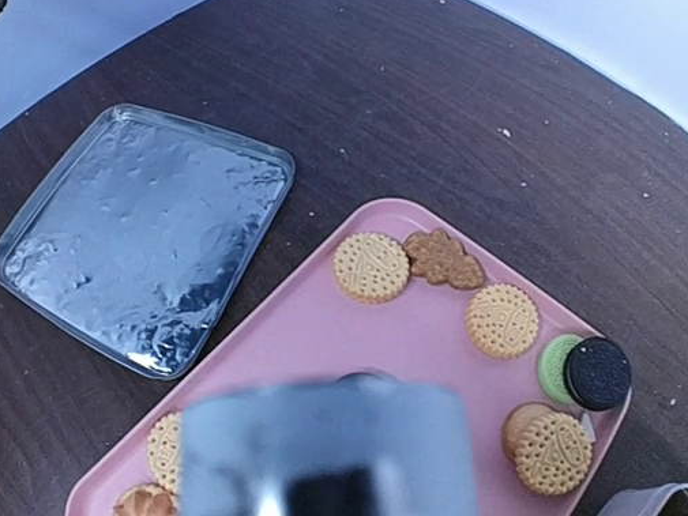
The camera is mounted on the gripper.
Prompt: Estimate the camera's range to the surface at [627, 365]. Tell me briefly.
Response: Around 24.7 centimeters.

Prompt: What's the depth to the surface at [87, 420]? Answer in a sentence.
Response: The camera is 24.0 centimeters from the surface at [87, 420].

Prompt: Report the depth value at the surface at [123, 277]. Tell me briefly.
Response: 28.6 centimeters, roughly.

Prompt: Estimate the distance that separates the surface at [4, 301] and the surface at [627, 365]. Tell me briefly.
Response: roughly 42.3 centimeters

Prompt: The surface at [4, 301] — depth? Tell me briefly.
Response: Somewhere near 27.2 centimeters.

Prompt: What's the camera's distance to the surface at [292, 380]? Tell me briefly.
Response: 26.0 centimeters or so.

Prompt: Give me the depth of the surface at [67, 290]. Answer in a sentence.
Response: I'd say 27.7 centimeters.

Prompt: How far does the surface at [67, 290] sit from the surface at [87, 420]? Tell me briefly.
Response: Estimated: 9.2 centimeters.

